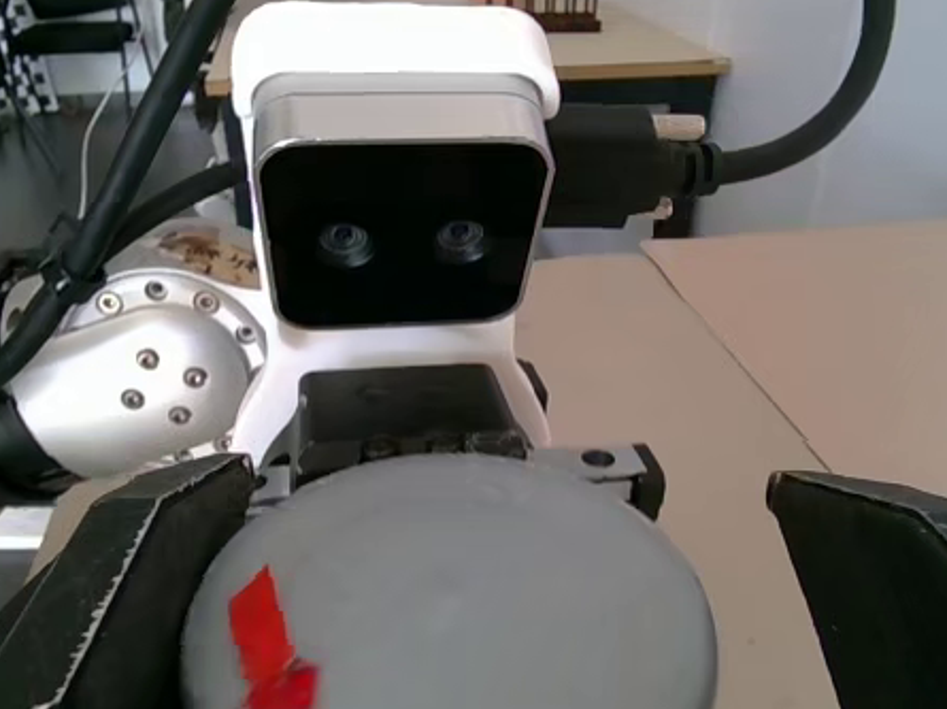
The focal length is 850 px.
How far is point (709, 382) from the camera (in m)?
0.514
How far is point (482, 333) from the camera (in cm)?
15.0
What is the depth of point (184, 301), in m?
0.208
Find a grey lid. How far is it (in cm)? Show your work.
Location: (456, 639)
Endpoints: (187, 630), (715, 668)
Span in the image = sqrt((715 - 187)**2 + (668 - 630)**2) = 529 px
Actual span ~ 4.6 cm
Depth = focal length * actual span / span in the image = 850 * 4.6 / 529 = 7.4 cm
